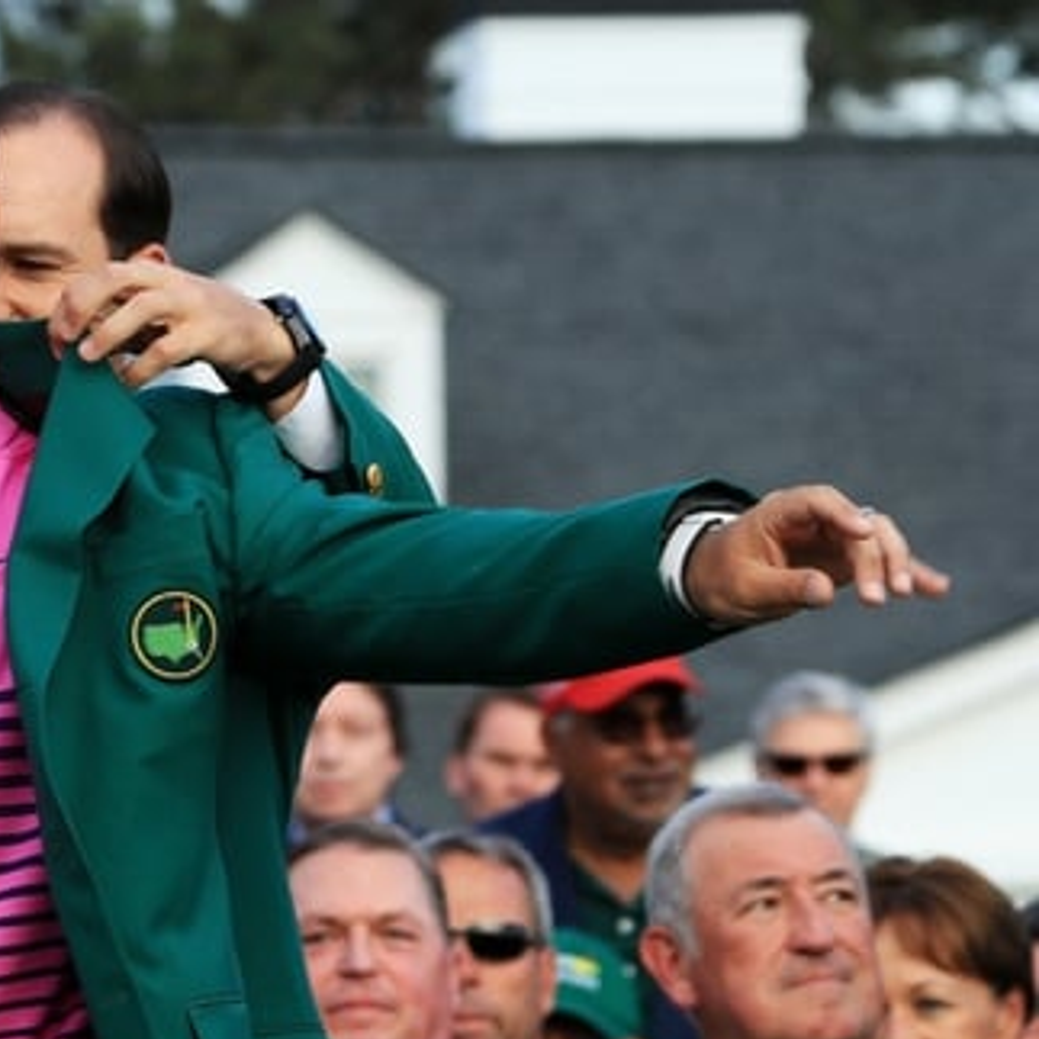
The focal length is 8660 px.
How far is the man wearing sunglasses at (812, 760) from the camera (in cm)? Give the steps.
Opposite edges: (843, 676), (843, 831)
Physical size ≈ 35.4 cm
Apparent size = 831 − 676 = 155 px
Depth = focal length × physical size ÷ apparent size = 8660 × 35.4 ÷ 155 = 1977.8 cm
